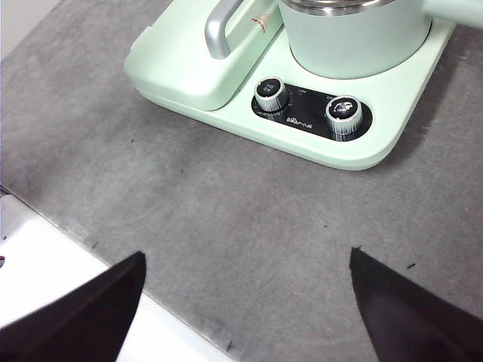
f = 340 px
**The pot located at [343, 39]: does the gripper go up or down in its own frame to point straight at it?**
up

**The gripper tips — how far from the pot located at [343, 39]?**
10.5 inches

